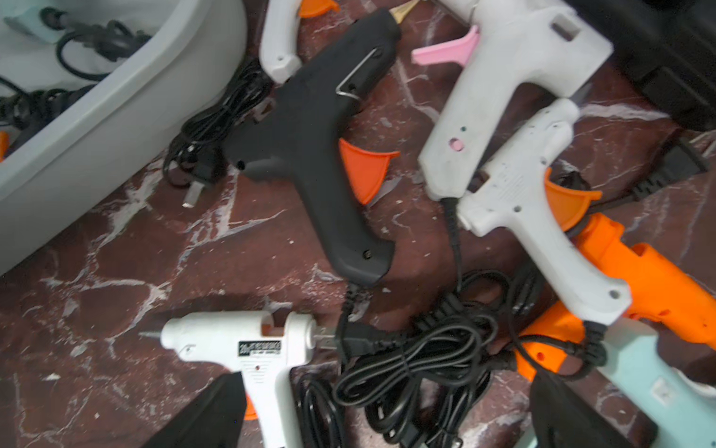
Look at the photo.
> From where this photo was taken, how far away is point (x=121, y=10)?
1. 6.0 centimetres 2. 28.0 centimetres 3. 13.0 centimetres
2
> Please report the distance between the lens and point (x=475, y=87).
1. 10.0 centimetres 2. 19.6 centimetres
2
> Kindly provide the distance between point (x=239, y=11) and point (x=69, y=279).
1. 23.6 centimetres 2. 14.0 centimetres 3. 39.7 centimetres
1
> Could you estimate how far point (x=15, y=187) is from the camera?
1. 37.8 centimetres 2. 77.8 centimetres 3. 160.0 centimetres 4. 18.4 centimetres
4
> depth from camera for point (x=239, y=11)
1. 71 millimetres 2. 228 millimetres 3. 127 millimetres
2
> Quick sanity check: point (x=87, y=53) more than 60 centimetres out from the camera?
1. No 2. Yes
1
